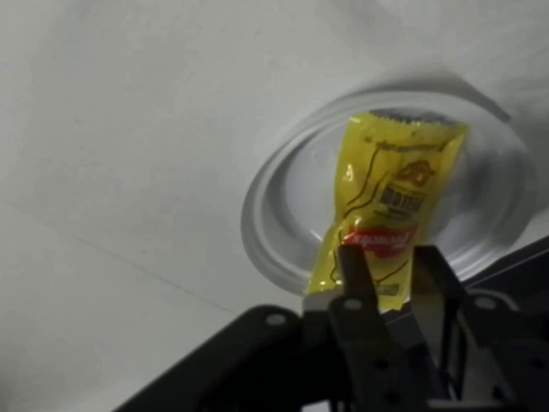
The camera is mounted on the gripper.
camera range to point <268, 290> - 8.9 inches
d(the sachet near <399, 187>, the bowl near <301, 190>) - 1.3 inches
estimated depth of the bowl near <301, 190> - 7.1 inches
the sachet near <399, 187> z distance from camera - 6.4 inches
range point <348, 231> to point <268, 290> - 2.6 inches
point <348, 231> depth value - 6.8 inches
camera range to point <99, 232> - 7.6 inches
